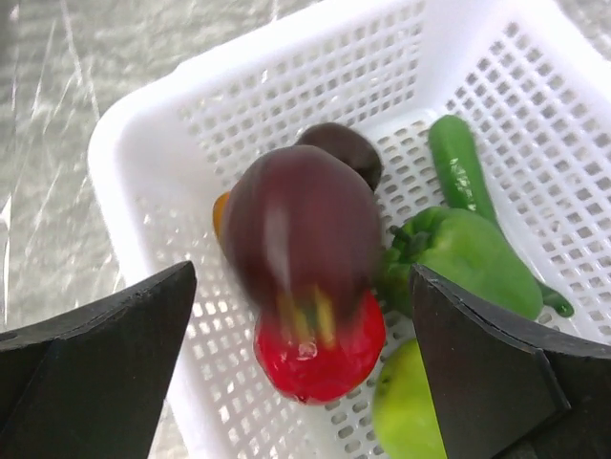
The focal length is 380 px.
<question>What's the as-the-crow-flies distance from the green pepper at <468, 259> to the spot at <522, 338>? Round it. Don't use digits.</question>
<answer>thirteen centimetres</answer>
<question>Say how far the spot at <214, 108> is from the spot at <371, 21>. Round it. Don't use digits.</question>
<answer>ten centimetres</answer>
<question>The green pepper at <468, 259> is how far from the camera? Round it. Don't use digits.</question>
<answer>twenty centimetres</answer>
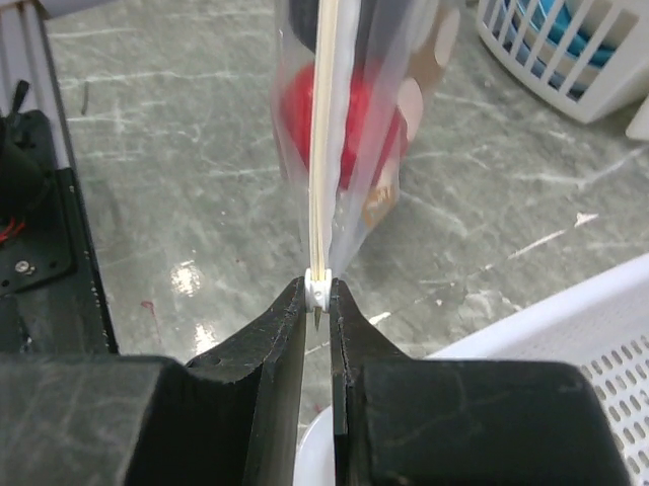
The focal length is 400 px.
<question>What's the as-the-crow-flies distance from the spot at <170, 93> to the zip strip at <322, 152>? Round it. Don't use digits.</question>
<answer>thirty-seven centimetres</answer>
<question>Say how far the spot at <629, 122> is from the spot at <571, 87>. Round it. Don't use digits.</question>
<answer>nine centimetres</answer>
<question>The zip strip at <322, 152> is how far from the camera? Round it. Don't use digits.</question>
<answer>thirteen centimetres</answer>
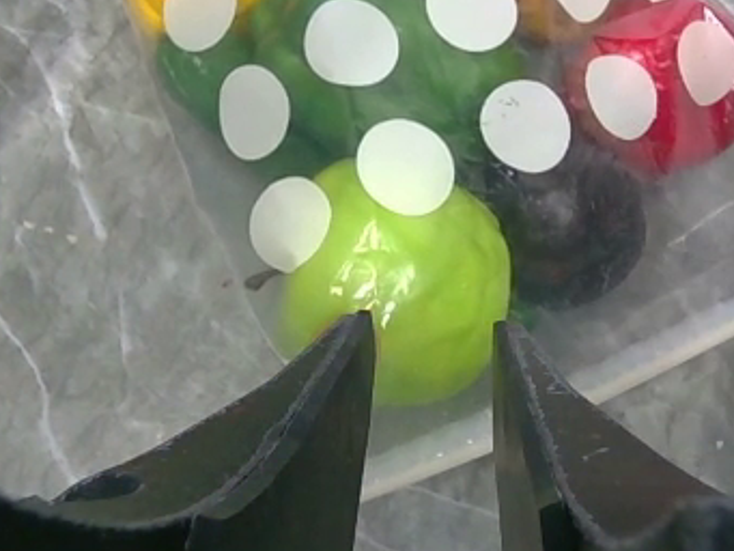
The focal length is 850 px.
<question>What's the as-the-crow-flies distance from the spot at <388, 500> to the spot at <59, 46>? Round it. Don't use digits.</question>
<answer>twenty-two centimetres</answer>
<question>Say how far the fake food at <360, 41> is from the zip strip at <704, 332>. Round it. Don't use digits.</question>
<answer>nineteen centimetres</answer>
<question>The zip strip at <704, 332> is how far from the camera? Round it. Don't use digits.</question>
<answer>thirty-three centimetres</answer>
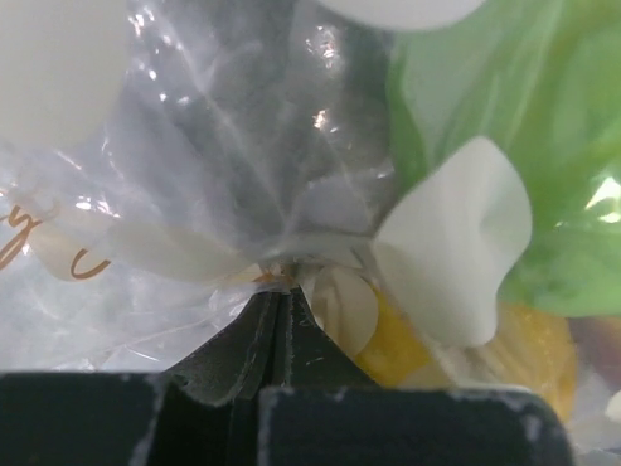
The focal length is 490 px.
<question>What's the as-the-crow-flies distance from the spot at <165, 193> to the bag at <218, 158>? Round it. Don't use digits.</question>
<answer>two centimetres</answer>
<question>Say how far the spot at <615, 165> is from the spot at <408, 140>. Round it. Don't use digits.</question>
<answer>five centimetres</answer>
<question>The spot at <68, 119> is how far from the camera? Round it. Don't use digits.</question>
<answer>twelve centimetres</answer>
